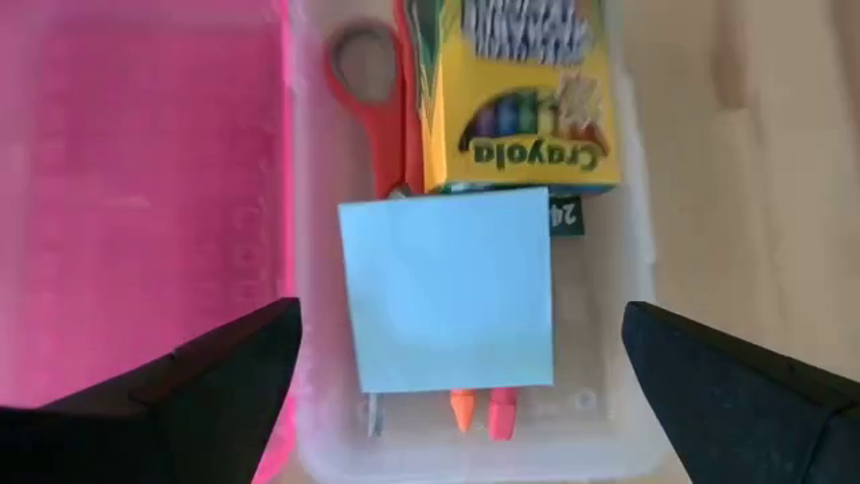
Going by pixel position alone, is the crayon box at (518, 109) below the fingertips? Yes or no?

no

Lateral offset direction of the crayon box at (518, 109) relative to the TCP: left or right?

right

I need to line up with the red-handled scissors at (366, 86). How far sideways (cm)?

left by 4.3 centimeters

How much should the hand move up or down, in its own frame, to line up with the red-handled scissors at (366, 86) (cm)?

up by 5.6 centimeters

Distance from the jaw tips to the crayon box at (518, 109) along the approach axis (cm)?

6.8 centimeters

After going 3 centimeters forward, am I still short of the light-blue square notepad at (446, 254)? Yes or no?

yes

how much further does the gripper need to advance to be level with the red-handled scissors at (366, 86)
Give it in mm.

125 millimeters

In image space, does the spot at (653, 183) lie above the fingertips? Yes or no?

yes

